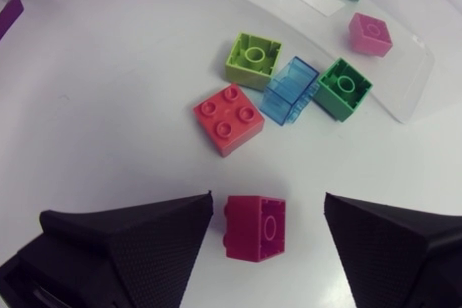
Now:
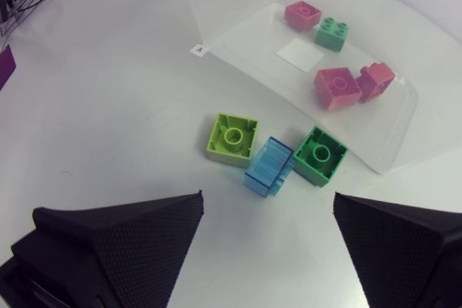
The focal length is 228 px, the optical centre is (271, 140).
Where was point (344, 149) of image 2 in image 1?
[369, 84]
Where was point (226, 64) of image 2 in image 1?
[248, 0]
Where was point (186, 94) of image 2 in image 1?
[204, 21]
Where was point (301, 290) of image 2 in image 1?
[315, 236]
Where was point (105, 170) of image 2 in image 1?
[106, 91]
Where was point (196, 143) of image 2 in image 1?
[212, 65]
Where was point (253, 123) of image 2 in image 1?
[278, 45]
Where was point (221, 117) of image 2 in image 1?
[243, 36]
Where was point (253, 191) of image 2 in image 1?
[270, 117]
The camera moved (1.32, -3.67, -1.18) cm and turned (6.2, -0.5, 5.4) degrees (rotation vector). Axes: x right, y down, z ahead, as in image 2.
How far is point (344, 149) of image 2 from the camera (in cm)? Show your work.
Same point in image 1: (369, 84)
Lens distortion: too large to triangulate
Depth by eye ≈ 16.3 cm
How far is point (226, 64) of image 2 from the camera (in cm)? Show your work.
Same point in image 1: (248, 0)
Lens distortion: too large to triangulate
Depth by eye ≈ 21.6 cm
